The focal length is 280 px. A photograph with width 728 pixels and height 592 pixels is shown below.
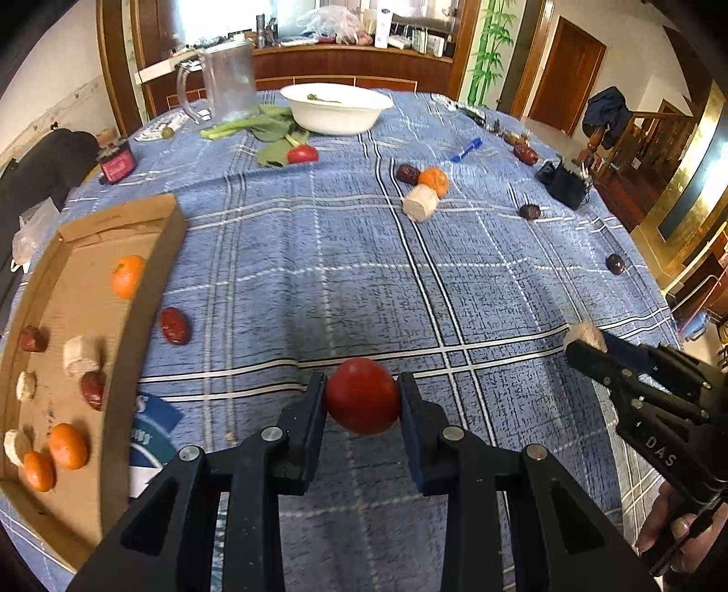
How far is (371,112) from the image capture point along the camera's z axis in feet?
0.951

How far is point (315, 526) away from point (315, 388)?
3.35 inches

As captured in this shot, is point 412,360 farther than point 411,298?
No

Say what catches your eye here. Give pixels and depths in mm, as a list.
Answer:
- cardboard tray (136,291): 138 mm
- red tomato (362,395): 99 mm

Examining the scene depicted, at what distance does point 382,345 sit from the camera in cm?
17.4

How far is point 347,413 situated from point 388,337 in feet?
0.270

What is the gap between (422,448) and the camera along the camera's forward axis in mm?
72

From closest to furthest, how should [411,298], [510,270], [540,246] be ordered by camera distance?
[411,298] < [510,270] < [540,246]

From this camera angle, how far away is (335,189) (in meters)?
0.254

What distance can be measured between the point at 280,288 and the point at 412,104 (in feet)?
1.512

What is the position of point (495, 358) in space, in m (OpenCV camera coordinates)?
(0.090, 0.035, 0.173)

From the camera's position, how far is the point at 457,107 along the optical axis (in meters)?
0.451

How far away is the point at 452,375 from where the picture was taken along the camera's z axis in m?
0.166

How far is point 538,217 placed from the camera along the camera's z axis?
0.870 ft

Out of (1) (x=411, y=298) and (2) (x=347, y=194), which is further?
(2) (x=347, y=194)

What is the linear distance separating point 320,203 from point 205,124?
342 millimetres

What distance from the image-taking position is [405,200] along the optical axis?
0.743ft

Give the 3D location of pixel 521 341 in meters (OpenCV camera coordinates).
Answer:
(0.116, 0.026, 0.181)
